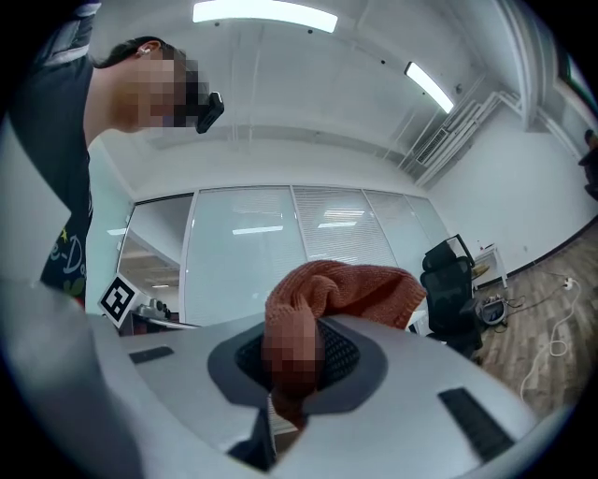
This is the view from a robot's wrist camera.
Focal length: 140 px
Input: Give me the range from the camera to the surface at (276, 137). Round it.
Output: 214 cm
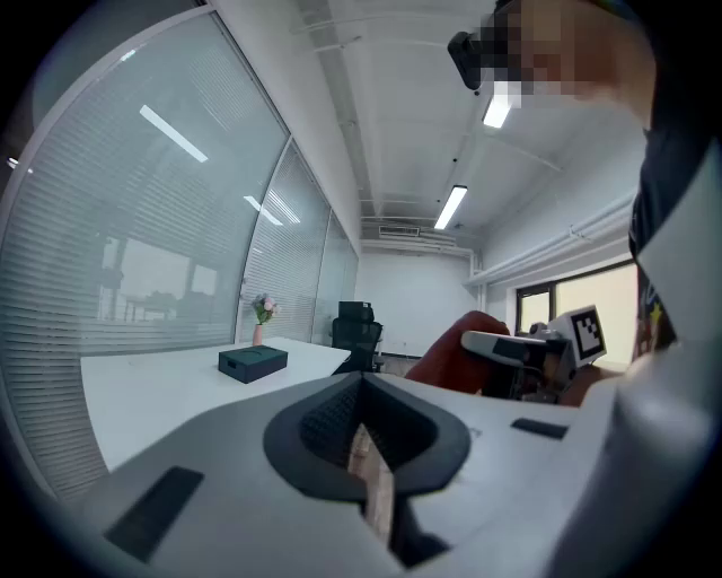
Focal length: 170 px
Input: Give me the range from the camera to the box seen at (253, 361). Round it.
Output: 50 cm
